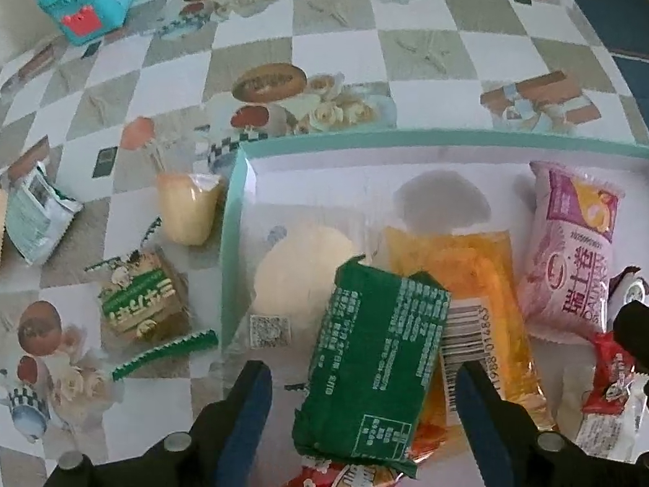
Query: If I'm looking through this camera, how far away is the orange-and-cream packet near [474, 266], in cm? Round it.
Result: approximately 16 centimeters
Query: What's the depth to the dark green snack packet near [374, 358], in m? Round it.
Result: approximately 0.13 meters
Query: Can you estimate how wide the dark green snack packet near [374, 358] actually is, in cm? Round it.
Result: approximately 4 centimeters
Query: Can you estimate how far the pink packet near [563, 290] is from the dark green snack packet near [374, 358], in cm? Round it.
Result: approximately 10 centimeters
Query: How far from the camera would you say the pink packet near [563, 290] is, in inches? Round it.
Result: approximately 7 inches
